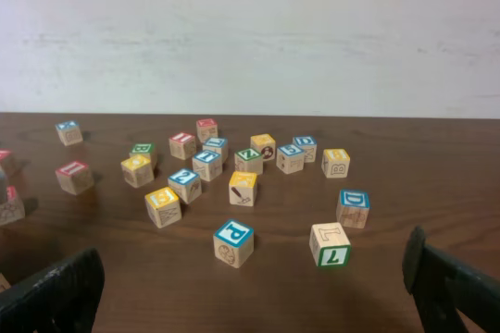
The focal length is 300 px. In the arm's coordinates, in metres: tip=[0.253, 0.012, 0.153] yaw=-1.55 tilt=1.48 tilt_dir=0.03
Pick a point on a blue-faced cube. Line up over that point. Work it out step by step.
Blue-faced cube: at (233, 236)
Where the gripper would land: below the image
Gap right in the image: about -0.021 m
Gap up in the image: about 0.150 m
Image right, in the arm's axes = (cos(yaw), sin(yaw)) = (cos(-1.55), sin(-1.55)) = (0.021, -1.000)
Image up, in the arm's axes = (-sin(yaw), cos(yaw)) = (1.000, 0.021)
Move = gap right * image right + gap up * image up = -0.021 * (0.021, -1.000) + 0.150 * (1.000, 0.021) = (0.150, 0.024) m
Goal = tip + move = (0.253, 0.012) + (0.150, 0.024) = (0.403, 0.036) m
Length of the move = sqrt(0.150^2 + 0.024^2) = 0.152 m
Lined up already (within 0.02 m)? 0.152 >= 0.02, so no
